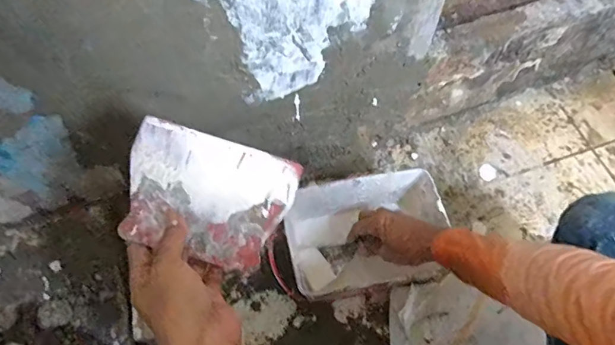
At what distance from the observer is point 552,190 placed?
0.843 m

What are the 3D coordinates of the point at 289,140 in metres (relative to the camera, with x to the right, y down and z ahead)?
(-0.033, -0.060, 0.834)

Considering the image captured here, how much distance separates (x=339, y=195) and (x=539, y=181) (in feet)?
1.306

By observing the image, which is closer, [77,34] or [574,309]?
[574,309]

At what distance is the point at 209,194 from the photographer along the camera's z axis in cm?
46.8

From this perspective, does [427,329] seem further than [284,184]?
Yes

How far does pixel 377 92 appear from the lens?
770 mm

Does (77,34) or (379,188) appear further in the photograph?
(379,188)

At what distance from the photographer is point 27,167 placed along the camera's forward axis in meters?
0.670

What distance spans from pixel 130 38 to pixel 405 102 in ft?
1.579

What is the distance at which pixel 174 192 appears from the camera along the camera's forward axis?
459 millimetres

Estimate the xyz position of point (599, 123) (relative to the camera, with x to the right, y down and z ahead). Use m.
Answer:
(0.593, -0.101, 0.918)

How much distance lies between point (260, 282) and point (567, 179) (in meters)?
0.603

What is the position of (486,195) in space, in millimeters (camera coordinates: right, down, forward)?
(335, 43, 844)

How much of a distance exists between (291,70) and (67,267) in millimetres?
491

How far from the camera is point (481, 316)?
0.728m

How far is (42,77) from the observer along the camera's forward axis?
528 millimetres

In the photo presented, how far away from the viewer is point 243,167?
0.488 meters

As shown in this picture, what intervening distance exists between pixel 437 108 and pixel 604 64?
410mm

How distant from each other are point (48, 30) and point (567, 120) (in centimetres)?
91.2

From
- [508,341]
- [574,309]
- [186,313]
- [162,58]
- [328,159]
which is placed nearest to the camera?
[186,313]

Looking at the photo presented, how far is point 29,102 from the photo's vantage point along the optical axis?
1.826 ft

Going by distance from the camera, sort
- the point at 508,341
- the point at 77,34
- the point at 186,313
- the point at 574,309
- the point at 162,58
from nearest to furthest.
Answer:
the point at 186,313 → the point at 574,309 → the point at 77,34 → the point at 162,58 → the point at 508,341
